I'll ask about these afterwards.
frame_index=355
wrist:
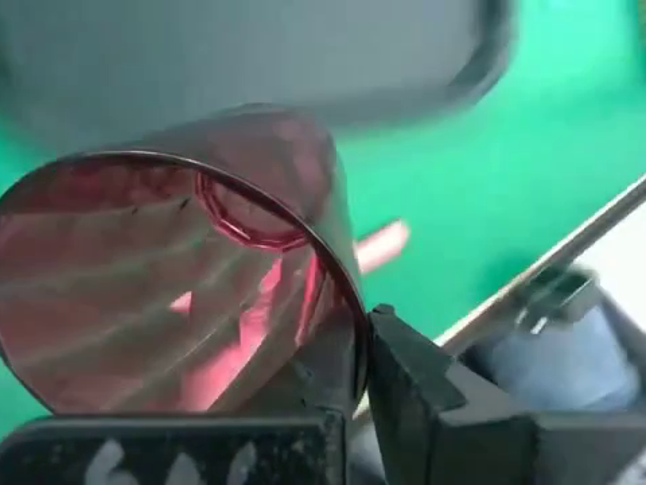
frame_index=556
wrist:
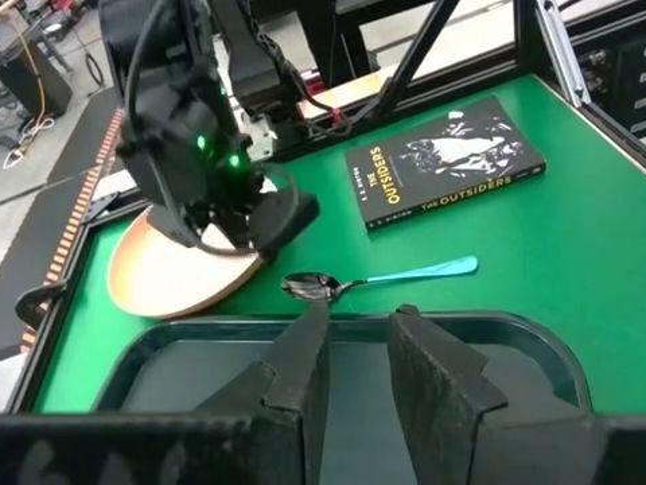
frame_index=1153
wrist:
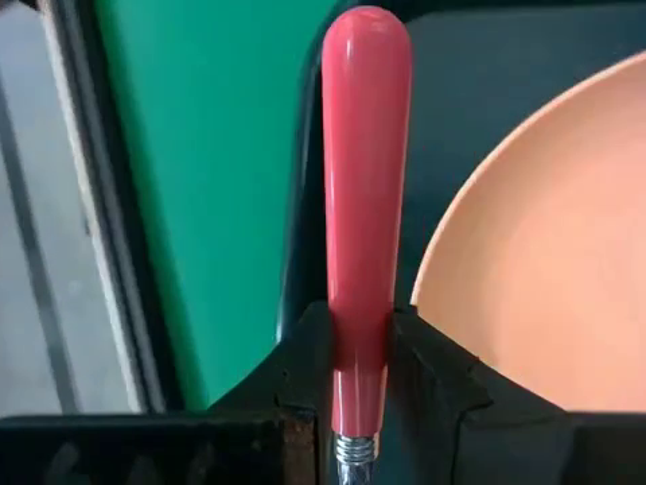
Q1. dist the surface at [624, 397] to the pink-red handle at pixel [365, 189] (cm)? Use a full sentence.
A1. The real-world distance between the surface at [624, 397] and the pink-red handle at pixel [365, 189] is approximately 17.5 cm.

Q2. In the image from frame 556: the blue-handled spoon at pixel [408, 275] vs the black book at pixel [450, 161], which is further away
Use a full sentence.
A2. Of the blue-handled spoon at pixel [408, 275] and the black book at pixel [450, 161], the more distant from the viewpoint is the black book.

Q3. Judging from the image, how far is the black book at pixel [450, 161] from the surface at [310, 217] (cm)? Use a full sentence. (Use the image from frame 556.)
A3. The surface at [310, 217] lies at a distance from the black book at pixel [450, 161] of about 25.7 cm.

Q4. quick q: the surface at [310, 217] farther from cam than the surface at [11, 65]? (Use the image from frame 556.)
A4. No.

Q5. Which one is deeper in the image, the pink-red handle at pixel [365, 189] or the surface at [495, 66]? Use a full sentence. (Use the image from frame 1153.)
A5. Of the surface at [495, 66] and the pink-red handle at pixel [365, 189], the one with the larger depth is the surface at [495, 66].

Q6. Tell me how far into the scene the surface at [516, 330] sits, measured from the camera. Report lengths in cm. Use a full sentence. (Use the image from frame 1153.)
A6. The estimated depth of the surface at [516, 330] from the camera is 19.3 cm.

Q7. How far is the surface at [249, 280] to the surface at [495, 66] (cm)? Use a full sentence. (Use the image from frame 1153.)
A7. The 3D distance between the surface at [249, 280] and the surface at [495, 66] comes to 16.2 cm.

